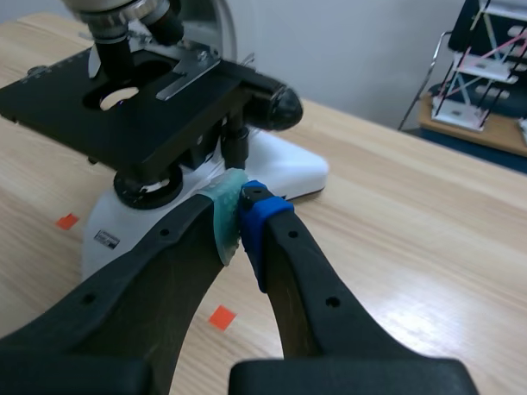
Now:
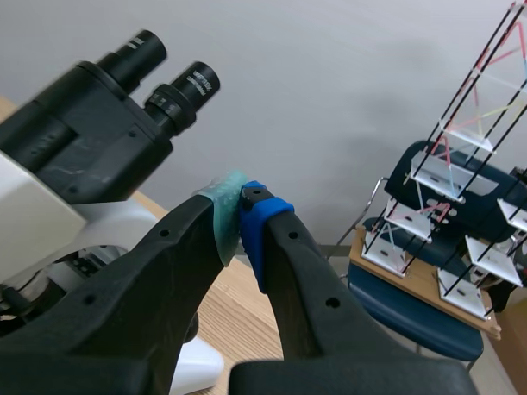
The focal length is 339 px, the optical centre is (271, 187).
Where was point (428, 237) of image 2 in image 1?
[507, 78]
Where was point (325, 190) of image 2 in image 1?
[380, 67]
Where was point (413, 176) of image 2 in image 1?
[484, 10]
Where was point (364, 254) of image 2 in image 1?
[434, 117]
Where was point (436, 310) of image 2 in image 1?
[521, 157]
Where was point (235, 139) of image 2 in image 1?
[277, 27]
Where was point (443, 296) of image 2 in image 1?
out of view
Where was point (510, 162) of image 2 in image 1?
out of view
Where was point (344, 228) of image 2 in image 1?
[406, 108]
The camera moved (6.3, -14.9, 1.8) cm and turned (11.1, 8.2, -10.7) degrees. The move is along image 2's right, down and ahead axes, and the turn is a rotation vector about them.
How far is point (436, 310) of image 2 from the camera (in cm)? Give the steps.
In image 1: (521, 157)
Lens distortion: small
With the camera's turn undone = (521, 157) rotated by (-11.1, -8.2, 10.7) degrees = (451, 262)
Shift in y = 262 - 310 = -48 px
Pixels from centre = 262 - 187 = 75 px
Depth = (focal length * move down - pixels from centre * move ahead) / shift = (339 * (-14.9) - 75 * 1.8) / (-48) = (-5051.1 - 135) / (-48) = -5186.1 / (-48) = 108.0 cm
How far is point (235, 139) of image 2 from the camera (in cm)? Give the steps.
In image 1: (277, 27)
Lens distortion: small
With the camera's turn undone = (277, 27) rotated by (-11.1, -8.2, 10.7) degrees = (252, 100)
Shift in y = 100 - 139 = -39 px
Pixels from centre = 100 - 187 = -87 px
Depth = (focal length * move down - pixels from centre * move ahead) / shift = (339 * (-14.9) - (-87) * 1.8) / (-39) = (-5051.1 - (-156.6)) / (-39) = -4894.5 / (-39) = 125.5 cm
